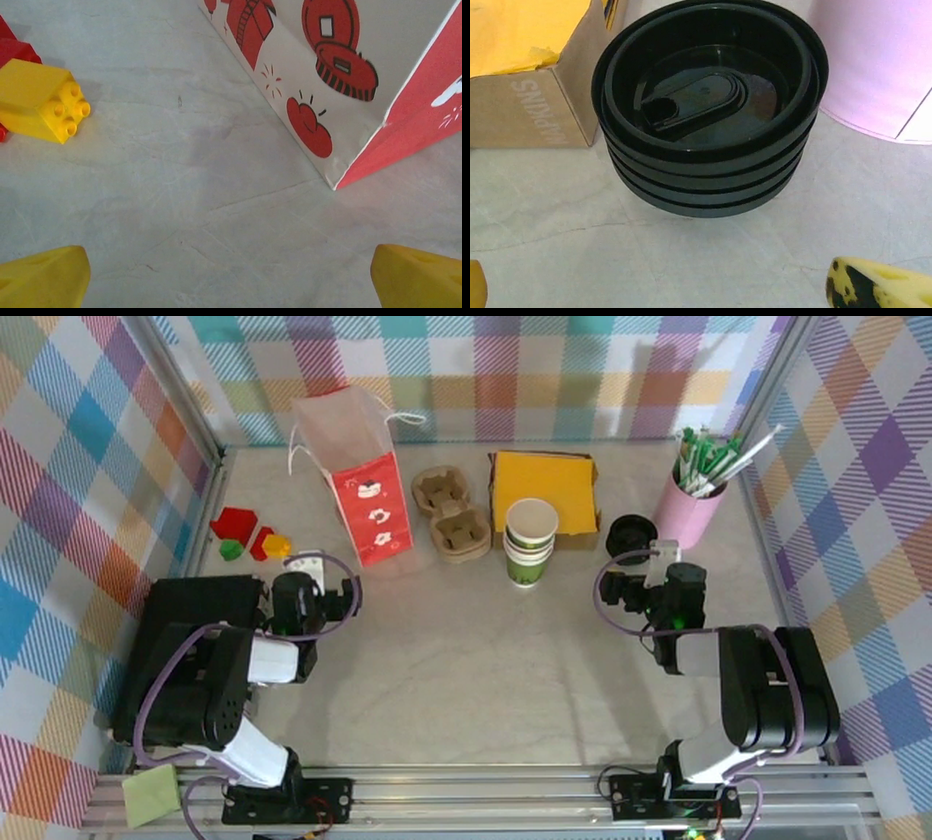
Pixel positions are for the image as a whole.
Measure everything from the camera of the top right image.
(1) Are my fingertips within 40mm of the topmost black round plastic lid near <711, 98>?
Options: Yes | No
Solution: No
